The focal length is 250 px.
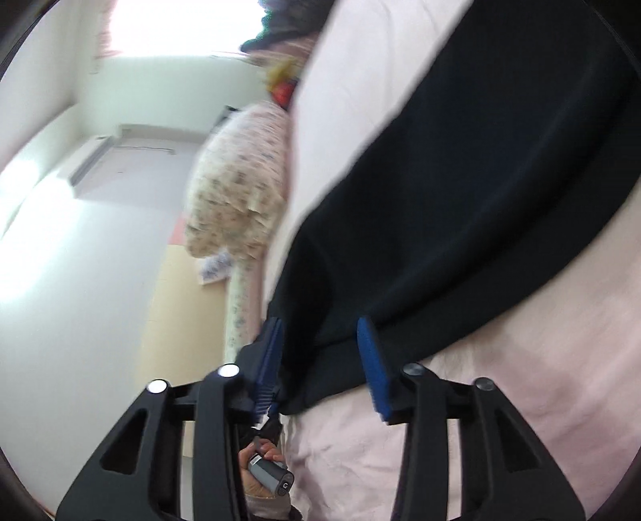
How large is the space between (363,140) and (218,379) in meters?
0.295

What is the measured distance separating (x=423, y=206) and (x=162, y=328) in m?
1.322

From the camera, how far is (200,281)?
1252 millimetres

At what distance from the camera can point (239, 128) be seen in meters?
0.819

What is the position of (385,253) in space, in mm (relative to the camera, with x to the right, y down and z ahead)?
(51, -6, 187)

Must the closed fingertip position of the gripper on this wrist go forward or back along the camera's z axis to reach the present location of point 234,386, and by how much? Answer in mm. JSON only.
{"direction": "back", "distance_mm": 62}

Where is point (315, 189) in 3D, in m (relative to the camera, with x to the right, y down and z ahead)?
(-0.009, -0.134, 0.452)

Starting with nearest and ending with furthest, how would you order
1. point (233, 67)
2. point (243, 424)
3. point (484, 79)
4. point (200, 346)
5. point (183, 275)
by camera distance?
point (243, 424), point (484, 79), point (200, 346), point (183, 275), point (233, 67)

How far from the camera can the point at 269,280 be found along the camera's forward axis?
756mm

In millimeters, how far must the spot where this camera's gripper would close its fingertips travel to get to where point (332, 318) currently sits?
117

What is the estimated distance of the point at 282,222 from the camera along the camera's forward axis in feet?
2.300

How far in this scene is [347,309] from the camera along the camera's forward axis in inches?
8.79

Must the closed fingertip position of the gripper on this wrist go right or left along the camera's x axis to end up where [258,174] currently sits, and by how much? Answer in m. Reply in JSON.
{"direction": "left", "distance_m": 0.180}

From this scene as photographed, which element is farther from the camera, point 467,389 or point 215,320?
point 215,320

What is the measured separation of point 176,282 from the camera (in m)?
1.235

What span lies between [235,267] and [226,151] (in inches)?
17.75

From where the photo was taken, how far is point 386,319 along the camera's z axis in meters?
0.169

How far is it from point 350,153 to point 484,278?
267mm

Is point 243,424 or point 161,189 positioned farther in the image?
point 161,189

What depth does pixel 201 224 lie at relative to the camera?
2.567 feet

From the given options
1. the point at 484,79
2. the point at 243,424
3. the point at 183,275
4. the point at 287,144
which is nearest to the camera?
the point at 243,424

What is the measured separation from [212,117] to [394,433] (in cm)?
273.0

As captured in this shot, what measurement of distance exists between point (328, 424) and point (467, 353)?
7.45 inches

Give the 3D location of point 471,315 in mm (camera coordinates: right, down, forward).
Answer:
(76, 27, 105)

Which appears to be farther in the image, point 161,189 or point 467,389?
point 161,189

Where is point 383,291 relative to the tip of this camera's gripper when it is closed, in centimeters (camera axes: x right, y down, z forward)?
(4.6, -1.4, 4.9)

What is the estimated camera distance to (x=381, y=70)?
0.246 meters
